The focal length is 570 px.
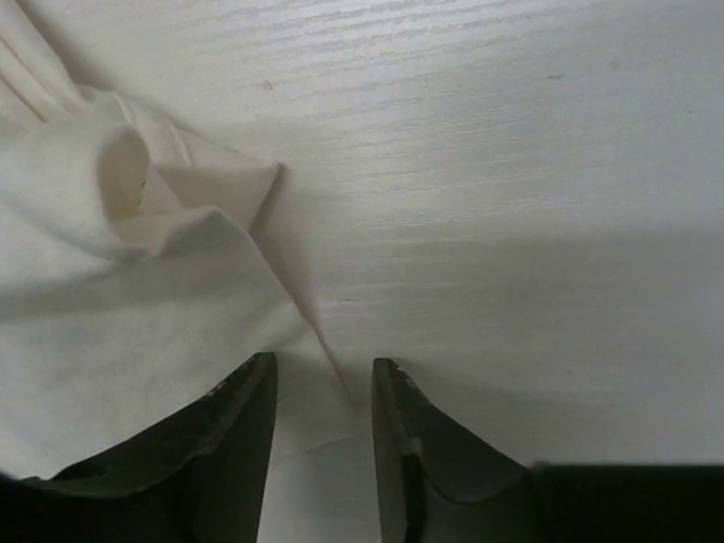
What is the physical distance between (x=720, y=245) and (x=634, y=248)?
17 mm

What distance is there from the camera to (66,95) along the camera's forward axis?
141 millimetres

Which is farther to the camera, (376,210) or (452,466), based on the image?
(376,210)

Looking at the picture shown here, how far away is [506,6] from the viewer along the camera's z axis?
0.124 meters

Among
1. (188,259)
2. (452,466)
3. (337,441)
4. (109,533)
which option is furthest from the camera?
(337,441)

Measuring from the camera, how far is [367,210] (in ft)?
0.457

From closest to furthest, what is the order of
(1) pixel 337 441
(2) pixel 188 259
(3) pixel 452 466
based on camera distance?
(3) pixel 452 466 < (2) pixel 188 259 < (1) pixel 337 441

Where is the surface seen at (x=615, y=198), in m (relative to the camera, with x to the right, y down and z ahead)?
(0.056, -0.016, 0.128)

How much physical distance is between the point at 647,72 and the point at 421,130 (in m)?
0.047

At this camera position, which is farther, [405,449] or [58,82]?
[58,82]

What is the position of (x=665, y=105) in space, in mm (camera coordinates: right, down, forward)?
(63, -34, 122)

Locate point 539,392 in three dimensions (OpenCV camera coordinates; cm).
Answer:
(4.4, 3.0, 14.1)

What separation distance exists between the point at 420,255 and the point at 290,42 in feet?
0.190

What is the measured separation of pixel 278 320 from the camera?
144mm

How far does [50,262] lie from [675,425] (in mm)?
143

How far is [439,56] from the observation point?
129 millimetres

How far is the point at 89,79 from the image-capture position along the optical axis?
147mm

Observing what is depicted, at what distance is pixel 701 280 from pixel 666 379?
0.024 meters

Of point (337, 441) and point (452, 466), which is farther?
point (337, 441)

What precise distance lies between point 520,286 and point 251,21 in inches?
3.47

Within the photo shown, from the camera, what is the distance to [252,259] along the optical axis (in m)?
0.134

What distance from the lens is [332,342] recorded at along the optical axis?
0.489 feet

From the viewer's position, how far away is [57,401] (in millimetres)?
145
